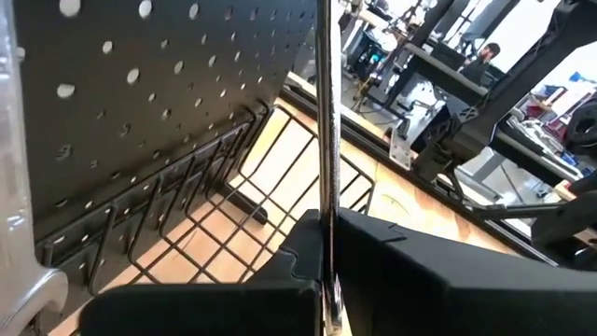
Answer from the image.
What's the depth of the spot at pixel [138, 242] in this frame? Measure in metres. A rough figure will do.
approximately 0.22 metres
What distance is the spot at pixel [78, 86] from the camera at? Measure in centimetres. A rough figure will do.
approximately 10 centimetres
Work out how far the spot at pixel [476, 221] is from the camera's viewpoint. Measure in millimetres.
approximately 626 millimetres
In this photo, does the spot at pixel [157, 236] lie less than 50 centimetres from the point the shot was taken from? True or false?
true
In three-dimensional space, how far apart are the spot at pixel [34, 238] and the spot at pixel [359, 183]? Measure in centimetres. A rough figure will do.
approximately 46 centimetres
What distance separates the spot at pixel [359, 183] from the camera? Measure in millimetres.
approximately 529 millimetres
